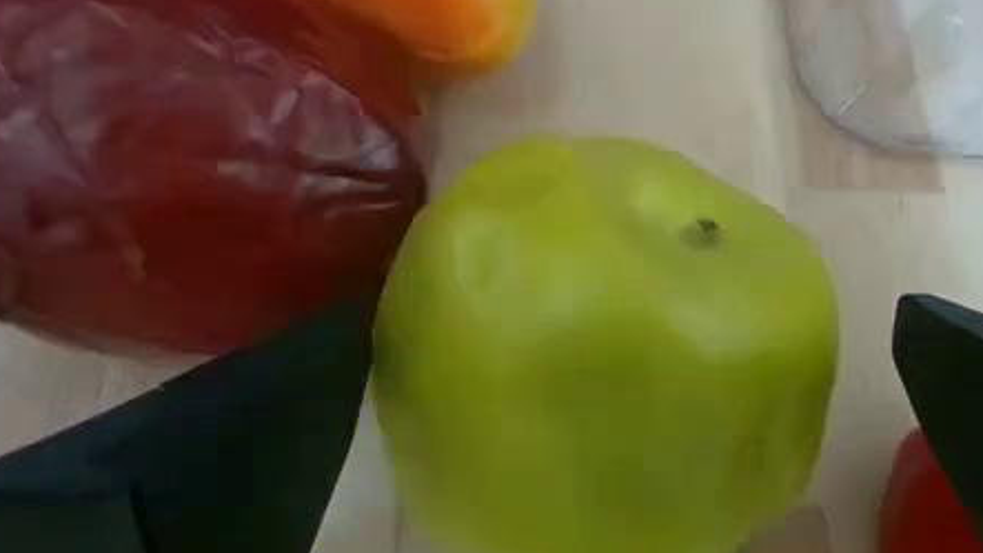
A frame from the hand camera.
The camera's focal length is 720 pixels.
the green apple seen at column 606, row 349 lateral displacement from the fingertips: Left by 6 millimetres.
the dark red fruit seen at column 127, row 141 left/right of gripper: Left.
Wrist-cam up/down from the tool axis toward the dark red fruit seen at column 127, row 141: Up.
